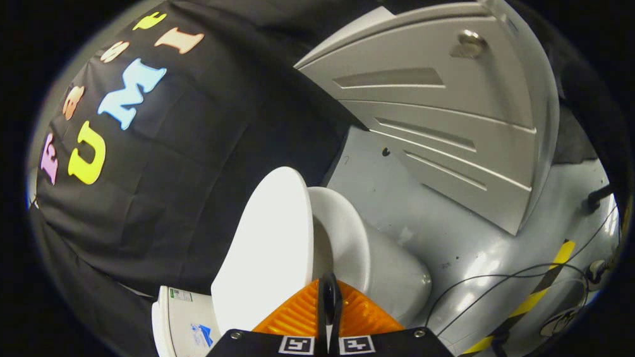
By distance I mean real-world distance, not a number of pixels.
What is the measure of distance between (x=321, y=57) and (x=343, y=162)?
2.674 feet

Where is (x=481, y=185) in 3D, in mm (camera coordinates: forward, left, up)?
(274, -278, -7)

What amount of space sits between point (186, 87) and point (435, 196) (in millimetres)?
1154

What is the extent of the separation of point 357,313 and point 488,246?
0.524 metres

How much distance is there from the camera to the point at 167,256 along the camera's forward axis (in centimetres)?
78.9

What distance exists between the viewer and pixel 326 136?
120.4cm

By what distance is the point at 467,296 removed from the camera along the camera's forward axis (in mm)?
340

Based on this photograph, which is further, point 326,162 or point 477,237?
point 326,162

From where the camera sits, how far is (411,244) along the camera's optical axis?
562 mm

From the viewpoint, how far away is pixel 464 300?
1.120ft

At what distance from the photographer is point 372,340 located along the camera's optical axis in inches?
2.21

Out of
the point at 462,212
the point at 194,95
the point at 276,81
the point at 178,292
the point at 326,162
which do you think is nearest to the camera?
the point at 178,292

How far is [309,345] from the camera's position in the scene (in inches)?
2.17

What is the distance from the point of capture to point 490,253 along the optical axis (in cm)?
35.9

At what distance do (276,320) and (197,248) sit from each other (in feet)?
3.438

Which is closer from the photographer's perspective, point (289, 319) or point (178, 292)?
point (289, 319)

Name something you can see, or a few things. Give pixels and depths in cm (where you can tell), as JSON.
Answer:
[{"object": "grey floor", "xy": [459, 237], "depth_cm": 45.5}, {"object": "toilet lid", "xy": [270, 250]}, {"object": "white cistern", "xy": [181, 332]}]

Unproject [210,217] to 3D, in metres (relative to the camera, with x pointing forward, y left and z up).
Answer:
(0.909, 0.530, -0.205)
